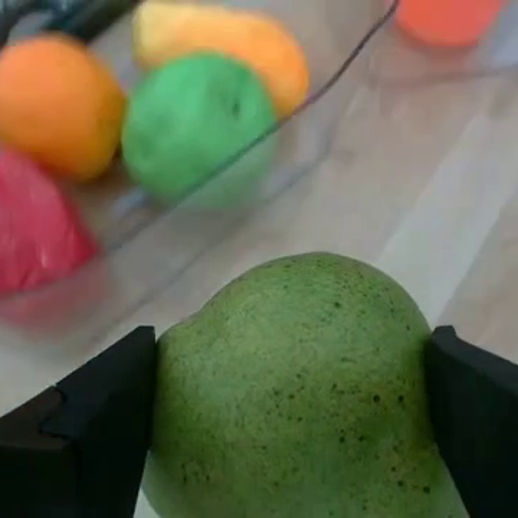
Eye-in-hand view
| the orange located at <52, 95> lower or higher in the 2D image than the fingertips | higher |
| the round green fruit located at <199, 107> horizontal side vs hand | left |
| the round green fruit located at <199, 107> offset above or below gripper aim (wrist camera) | 5.0 cm up |
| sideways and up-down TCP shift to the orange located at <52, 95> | 11.1 cm to the left, 5.5 cm up |
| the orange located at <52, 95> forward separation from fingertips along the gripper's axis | 15.4 cm |
